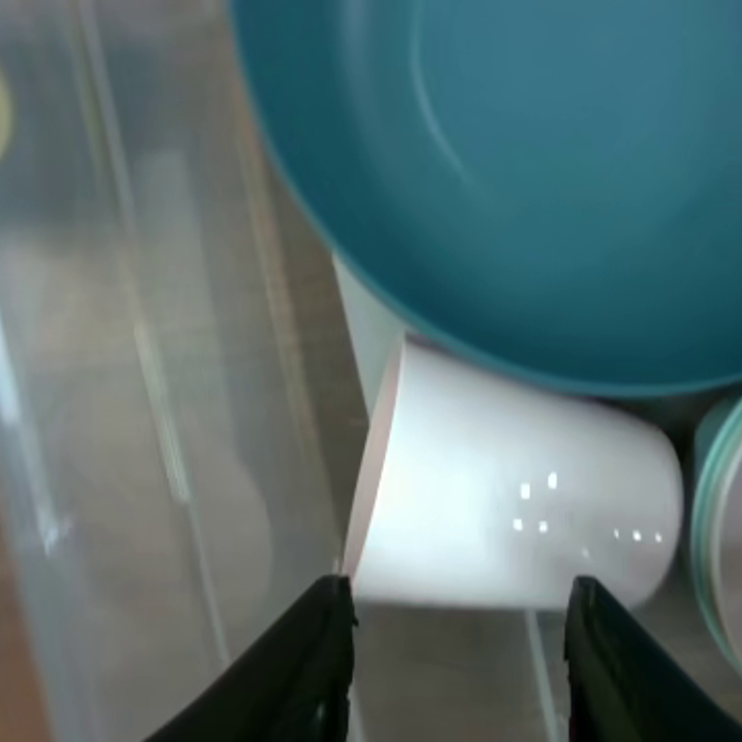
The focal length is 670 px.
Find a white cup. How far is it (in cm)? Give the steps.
Location: (520, 493)
Opposite edges: (495, 606), (544, 391)
Size in the image = sqrt((544 - 495)**2 + (606 - 391)**2) = 221 px
Physical size ~ 5.7 cm
Distance = focal length * physical size / size in the image = 670 * 5.7 / 221 = 17.3 cm
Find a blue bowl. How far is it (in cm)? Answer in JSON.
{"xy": [635, 186], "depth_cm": 21.7}
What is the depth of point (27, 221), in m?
0.229
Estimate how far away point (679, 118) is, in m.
0.214
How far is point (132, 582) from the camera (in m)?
0.234
